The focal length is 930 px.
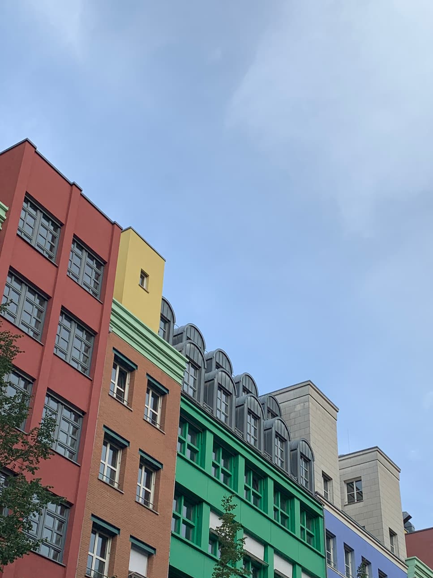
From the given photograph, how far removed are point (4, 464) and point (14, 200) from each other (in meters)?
12.6

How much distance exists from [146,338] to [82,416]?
535cm

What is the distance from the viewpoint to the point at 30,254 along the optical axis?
30.2 meters

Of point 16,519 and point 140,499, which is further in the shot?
point 140,499

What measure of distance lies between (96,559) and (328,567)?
1790cm

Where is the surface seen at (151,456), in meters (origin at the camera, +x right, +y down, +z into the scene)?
(-2.33, 5.98, 32.71)

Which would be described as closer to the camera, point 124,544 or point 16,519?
point 16,519

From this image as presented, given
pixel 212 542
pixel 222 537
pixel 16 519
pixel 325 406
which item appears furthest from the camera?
pixel 325 406

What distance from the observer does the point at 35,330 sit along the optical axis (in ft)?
97.6

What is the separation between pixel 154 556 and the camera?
101 feet

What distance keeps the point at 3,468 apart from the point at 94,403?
1201 centimetres

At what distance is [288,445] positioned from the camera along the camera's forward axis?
44.9 metres

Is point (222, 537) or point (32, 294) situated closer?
point (222, 537)

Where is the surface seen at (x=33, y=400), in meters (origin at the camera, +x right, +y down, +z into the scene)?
(-5.49, 3.37, 28.04)

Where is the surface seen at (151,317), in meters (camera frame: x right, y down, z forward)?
(-2.53, 1.14, 36.22)

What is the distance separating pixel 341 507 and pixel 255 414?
12.2 metres

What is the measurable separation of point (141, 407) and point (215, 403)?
19.8 feet

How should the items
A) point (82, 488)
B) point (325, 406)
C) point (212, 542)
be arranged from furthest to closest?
point (325, 406) > point (212, 542) > point (82, 488)

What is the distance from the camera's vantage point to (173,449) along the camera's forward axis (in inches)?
1337

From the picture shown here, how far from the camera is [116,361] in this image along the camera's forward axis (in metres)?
33.5

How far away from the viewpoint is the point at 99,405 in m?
31.0

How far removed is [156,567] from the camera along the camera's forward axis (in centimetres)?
3067

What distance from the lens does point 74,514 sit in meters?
27.8
